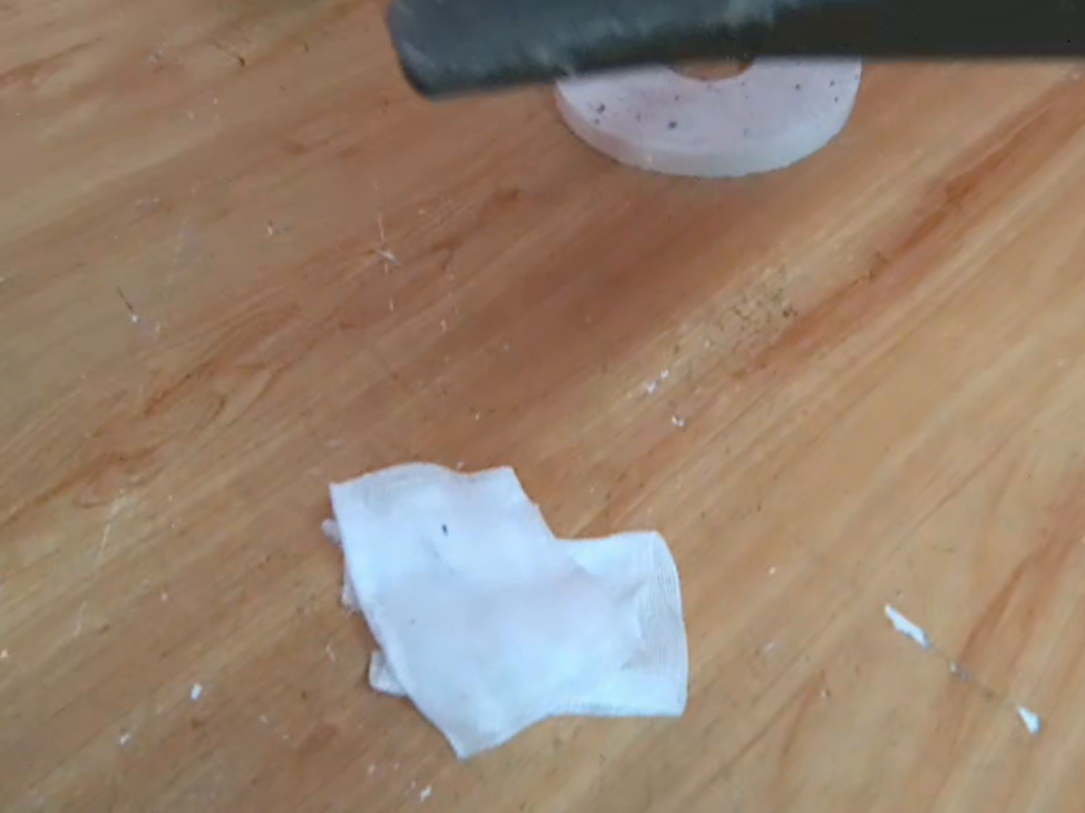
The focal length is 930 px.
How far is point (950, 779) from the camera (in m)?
0.210
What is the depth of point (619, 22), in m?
0.097
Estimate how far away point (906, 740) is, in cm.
21.5
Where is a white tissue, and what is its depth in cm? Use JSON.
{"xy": [523, 627], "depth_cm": 22.6}
